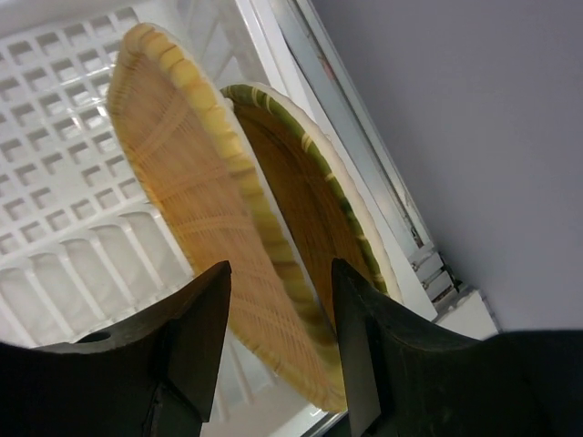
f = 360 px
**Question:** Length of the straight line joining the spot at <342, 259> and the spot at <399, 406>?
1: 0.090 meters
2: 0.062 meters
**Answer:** 1

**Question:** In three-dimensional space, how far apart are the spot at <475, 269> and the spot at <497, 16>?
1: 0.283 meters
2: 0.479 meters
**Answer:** 1

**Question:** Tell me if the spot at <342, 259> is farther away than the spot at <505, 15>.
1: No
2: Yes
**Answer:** 1

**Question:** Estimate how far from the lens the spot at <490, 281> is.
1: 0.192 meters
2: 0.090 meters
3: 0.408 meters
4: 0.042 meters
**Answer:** 3

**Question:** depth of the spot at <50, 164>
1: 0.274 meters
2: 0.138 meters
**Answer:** 1

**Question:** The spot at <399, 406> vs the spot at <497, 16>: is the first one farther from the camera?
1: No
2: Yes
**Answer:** 1

